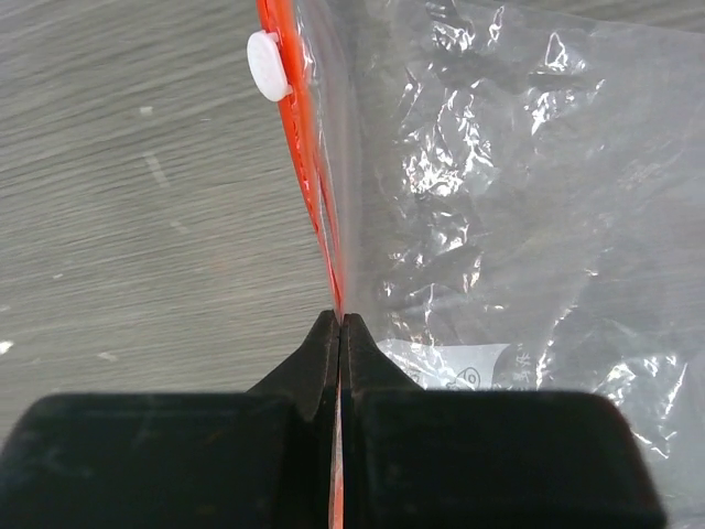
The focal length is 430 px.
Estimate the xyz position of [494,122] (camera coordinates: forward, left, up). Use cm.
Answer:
(16.3, -5.6, 5.5)

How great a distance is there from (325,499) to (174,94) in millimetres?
167

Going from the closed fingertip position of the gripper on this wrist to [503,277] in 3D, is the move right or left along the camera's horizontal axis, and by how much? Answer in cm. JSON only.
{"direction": "right", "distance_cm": 7.0}

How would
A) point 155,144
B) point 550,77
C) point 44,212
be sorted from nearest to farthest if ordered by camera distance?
point 550,77 → point 155,144 → point 44,212

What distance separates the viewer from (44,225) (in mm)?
211

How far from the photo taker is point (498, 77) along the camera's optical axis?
0.16 metres

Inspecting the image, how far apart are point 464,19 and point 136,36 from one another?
0.415ft

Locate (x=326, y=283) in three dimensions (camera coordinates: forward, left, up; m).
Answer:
(0.202, 0.009, -0.007)

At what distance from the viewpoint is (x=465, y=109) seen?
0.16m

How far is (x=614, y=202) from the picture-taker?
169 millimetres

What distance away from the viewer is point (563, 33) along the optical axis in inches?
5.86

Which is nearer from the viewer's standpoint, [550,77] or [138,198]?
[550,77]

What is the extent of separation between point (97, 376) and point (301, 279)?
0.465 feet

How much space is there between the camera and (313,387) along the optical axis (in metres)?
0.08

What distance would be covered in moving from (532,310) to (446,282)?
4.0 cm

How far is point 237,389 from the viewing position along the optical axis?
0.23 metres

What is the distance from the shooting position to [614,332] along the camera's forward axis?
0.619 ft

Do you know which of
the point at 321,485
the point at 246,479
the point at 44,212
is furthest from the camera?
the point at 44,212

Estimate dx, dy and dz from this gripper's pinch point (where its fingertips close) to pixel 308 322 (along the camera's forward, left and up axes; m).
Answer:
(0.062, 0.016, -0.008)

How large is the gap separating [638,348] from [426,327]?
0.09 meters

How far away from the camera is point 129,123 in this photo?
18.4cm

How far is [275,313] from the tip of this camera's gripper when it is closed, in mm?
70

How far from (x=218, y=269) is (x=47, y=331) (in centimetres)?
11.5

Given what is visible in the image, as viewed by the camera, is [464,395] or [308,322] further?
[308,322]

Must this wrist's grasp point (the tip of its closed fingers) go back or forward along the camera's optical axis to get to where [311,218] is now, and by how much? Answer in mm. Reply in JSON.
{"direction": "forward", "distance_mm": 33}

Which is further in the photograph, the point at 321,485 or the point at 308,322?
the point at 308,322

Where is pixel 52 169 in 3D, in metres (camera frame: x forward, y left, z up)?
(0.198, 0.136, 0.046)
